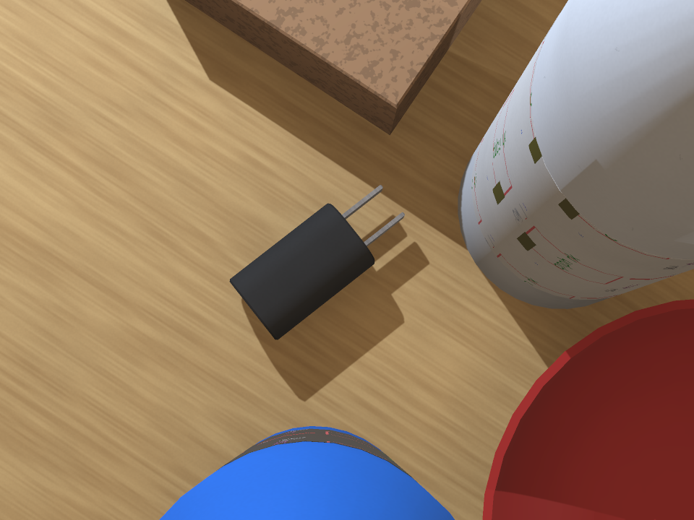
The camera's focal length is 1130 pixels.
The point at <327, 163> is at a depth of 16.7 inches.
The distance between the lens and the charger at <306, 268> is 15.6 inches.
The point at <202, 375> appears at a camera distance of 16.3 inches.
